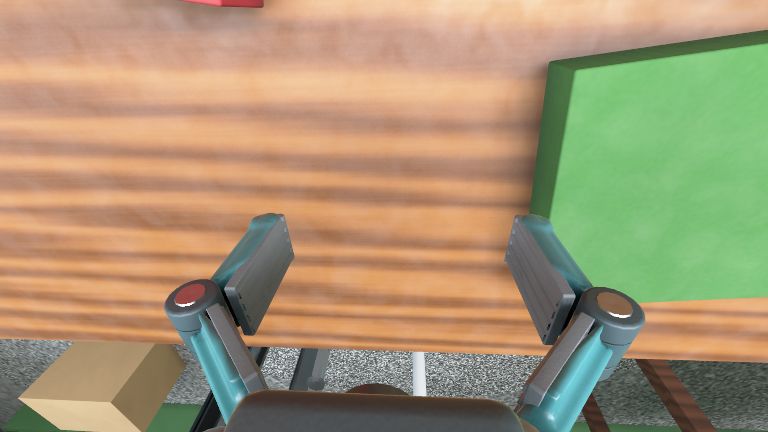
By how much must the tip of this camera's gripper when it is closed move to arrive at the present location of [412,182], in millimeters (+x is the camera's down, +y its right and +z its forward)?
(-45, 25, 191)

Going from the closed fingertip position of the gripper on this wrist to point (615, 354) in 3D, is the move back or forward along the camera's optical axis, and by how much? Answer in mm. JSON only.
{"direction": "back", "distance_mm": 51}

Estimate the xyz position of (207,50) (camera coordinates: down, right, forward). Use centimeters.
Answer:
(-14.5, -15.4, 26.9)

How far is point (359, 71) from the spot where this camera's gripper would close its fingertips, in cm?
19.3

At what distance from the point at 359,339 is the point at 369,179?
28.1 centimetres

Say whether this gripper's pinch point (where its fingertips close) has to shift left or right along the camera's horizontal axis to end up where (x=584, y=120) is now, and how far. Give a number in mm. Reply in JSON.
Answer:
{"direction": "right", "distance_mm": 147}

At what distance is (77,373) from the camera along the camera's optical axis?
5.401 ft

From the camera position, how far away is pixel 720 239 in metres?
0.285

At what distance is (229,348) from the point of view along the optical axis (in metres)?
0.078

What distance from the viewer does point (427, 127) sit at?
29.4cm

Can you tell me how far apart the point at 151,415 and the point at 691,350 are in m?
2.395

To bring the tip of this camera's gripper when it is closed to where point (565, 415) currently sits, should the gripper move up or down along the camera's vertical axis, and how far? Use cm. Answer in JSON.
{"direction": "down", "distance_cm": 3.6}

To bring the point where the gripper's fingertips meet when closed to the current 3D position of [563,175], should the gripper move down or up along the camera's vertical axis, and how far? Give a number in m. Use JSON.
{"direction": "up", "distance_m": 0.043}

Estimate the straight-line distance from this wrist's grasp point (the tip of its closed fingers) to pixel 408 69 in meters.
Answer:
0.190

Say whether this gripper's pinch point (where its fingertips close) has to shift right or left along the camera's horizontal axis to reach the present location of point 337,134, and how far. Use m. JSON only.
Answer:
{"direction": "left", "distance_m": 0.052}

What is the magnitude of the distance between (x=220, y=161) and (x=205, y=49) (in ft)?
0.351

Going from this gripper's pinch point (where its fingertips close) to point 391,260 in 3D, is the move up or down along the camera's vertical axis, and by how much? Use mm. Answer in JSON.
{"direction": "down", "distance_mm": 47}

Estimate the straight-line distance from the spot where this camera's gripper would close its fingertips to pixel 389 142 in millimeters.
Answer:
187

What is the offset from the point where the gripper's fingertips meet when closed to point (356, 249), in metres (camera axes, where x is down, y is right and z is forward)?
(0.033, -0.040, 0.247)

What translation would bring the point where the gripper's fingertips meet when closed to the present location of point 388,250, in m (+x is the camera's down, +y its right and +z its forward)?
(0.034, 0.000, 0.245)
